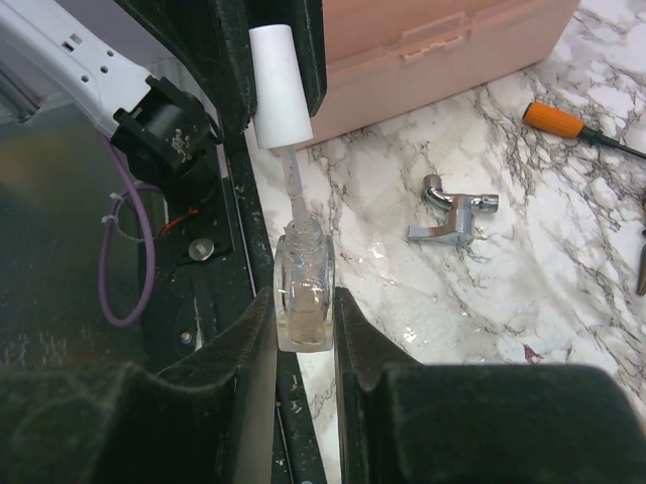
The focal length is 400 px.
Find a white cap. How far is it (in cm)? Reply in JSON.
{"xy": [281, 120], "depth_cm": 10.7}
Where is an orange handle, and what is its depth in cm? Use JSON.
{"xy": [541, 116], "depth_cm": 46.0}
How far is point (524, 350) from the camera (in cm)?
36.3
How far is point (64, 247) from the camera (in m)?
0.487
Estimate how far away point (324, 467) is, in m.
0.342
